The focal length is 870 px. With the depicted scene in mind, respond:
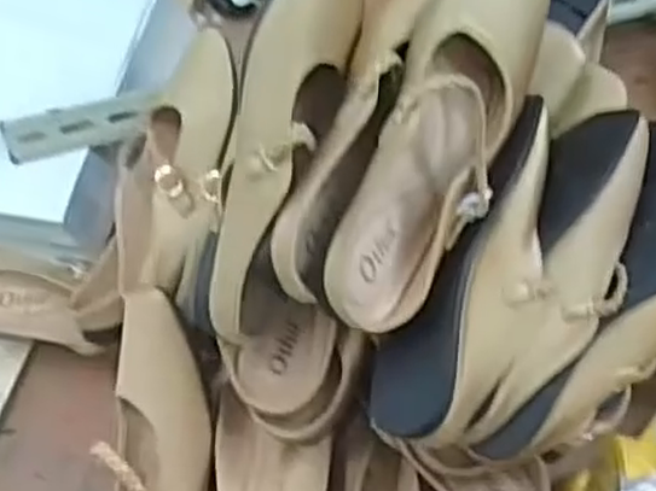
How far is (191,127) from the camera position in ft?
2.10

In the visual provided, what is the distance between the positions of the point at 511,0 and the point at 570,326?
0.18 meters

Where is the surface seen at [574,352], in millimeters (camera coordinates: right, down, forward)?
(143, 62, 489)

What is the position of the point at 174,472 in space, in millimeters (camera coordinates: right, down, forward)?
(-96, 143, 541)

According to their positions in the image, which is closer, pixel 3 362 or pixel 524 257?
pixel 524 257

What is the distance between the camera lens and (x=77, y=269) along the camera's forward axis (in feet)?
2.33

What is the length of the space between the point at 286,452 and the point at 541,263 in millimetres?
202

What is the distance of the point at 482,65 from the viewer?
49.2cm

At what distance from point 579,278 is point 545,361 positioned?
0.05m

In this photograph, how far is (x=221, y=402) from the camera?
0.55m

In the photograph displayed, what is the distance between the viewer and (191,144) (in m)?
0.64

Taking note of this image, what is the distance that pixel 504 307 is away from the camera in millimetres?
478

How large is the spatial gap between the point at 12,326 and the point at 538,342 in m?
0.42

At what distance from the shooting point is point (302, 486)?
53.1 centimetres

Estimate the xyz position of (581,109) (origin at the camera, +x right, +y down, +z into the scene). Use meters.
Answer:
(0.170, -0.090, 0.582)

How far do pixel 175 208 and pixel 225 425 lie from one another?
0.17 metres

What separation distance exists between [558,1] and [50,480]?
56.4 centimetres

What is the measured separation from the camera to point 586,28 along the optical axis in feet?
2.45

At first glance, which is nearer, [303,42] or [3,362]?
[303,42]

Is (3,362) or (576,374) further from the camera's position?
(3,362)

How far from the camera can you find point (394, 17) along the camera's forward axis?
49.1 centimetres
